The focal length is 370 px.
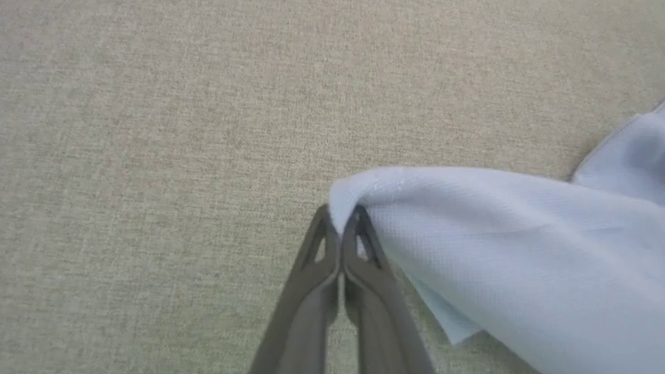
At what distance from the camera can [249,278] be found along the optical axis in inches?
5.32

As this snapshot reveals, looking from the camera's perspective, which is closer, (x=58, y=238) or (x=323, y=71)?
(x=58, y=238)

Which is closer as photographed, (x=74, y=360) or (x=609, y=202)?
(x=74, y=360)

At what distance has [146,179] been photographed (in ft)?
0.476

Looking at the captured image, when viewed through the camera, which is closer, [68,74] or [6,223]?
[6,223]

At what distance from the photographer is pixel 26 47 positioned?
167 mm

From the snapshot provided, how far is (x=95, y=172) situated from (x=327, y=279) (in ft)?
0.384

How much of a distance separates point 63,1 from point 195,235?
0.148 metres

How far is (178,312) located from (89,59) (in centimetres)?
12.5

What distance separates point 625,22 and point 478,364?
242 mm

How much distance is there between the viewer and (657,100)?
0.202 meters

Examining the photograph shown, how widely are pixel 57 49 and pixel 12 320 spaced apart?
0.122m

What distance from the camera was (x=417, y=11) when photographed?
8.15 inches

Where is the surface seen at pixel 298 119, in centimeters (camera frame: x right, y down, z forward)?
(-1.5, -3.0, 16.4)

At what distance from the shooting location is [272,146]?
0.515ft

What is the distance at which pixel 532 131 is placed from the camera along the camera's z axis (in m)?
0.178

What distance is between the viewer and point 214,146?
154 millimetres

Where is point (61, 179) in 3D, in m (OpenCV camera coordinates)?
(-0.107, -0.003, 0.141)

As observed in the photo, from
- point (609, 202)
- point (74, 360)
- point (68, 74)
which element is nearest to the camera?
point (74, 360)

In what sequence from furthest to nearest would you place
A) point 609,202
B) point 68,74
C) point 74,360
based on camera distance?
point 68,74
point 609,202
point 74,360

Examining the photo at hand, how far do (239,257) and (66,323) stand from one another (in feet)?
0.204

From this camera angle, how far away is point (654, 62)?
0.218 metres

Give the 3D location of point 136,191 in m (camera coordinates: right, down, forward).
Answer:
(-0.077, 0.002, 0.143)
